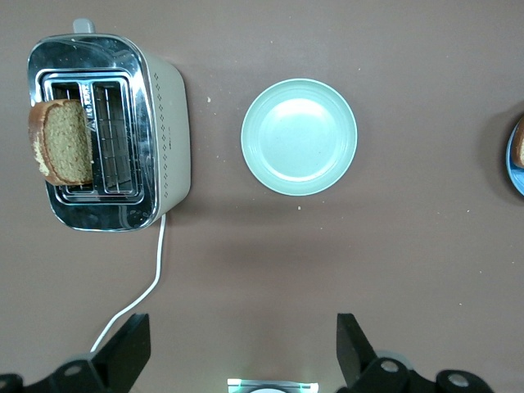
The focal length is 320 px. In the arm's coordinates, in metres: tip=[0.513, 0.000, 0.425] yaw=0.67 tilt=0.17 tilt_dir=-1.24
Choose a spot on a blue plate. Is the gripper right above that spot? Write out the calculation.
Blue plate: pixel (299, 127)
Going straight down, the gripper lands at: (271, 177)
Offset right in the picture ≈ 0.048 m
Offset up in the picture ≈ 0.085 m
Picture right, in the arm's axes = (cos(yaw), sin(yaw)) = (cos(0.67), sin(0.67)) = (0.784, 0.621)
Picture up, in the arm's axes = (-sin(yaw), cos(yaw)) = (-0.621, 0.784)
Move = offset right * picture right + offset up * picture up = 0.048 * (0.784, 0.621) + 0.085 * (-0.621, 0.784) = (-0.015, 0.096) m
Goal = tip + move = (0.513, 0.000) + (-0.015, 0.096) = (0.498, 0.096) m
Length of the move = sqrt((-0.015)^2 + 0.096^2) = 0.097 m
Lined up (within 0.02 m)? 0.097 >= 0.02, so no
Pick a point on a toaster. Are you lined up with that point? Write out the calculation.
Toaster: pixel (129, 92)
Going straight down, the gripper lands at: (271, 177)
Offset right in the picture ≈ -0.164 m
Offset up in the picture ≈ 0.136 m
Picture right, in the arm's axes = (cos(yaw), sin(yaw)) = (cos(0.67), sin(0.67)) = (0.784, 0.621)
Picture up, in the arm's axes = (-sin(yaw), cos(yaw)) = (-0.621, 0.784)
Move = offset right * picture right + offset up * picture up = -0.164 * (0.784, 0.621) + 0.136 * (-0.621, 0.784) = (-0.213, 0.005) m
Goal = tip + move = (0.513, 0.000) + (-0.213, 0.005) = (0.300, 0.005) m
Length of the move = sqrt((-0.213)^2 + 0.005^2) = 0.213 m
Lined up (within 0.02 m)? 0.213 >= 0.02, so no
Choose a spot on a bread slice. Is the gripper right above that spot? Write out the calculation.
Bread slice: pixel (59, 133)
Going straight down, the gripper lands at: (271, 177)
Offset right in the picture ≈ -0.245 m
Offset up in the picture ≈ 0.091 m
Picture right, in the arm's axes = (cos(yaw), sin(yaw)) = (cos(0.67), sin(0.67)) = (0.784, 0.621)
Picture up, in the arm's axes = (-sin(yaw), cos(yaw)) = (-0.621, 0.784)
Move = offset right * picture right + offset up * picture up = -0.245 * (0.784, 0.621) + 0.091 * (-0.621, 0.784) = (-0.249, -0.081) m
Goal = tip + move = (0.513, 0.000) + (-0.249, -0.081) = (0.264, -0.081) m
Length of the move = sqrt((-0.249)^2 + (-0.081)^2) = 0.262 m
Lined up (within 0.02 m)? 0.262 >= 0.02, so no
